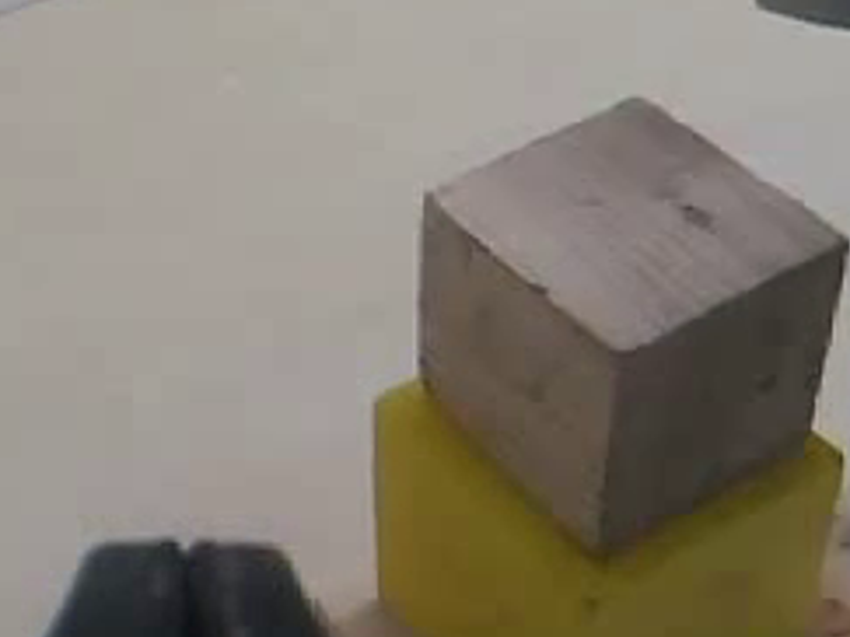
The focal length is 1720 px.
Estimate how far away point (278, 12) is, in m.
0.70
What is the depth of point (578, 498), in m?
0.29
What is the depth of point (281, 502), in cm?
50.0
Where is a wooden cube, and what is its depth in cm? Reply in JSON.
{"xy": [627, 299], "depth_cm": 27.4}
